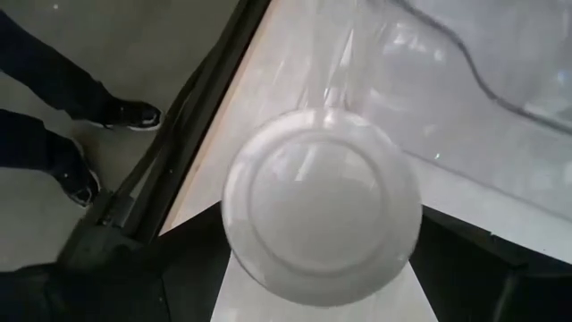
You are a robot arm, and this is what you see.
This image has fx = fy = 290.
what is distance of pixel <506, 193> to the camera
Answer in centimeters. Roughly 17.2cm from the viewpoint.
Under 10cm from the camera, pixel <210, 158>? no
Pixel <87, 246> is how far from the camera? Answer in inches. It's 5.5in away.
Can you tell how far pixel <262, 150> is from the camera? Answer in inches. I'd say 3.0in.
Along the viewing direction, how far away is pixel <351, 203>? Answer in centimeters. 7.4cm, roughly.
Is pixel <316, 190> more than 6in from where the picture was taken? no
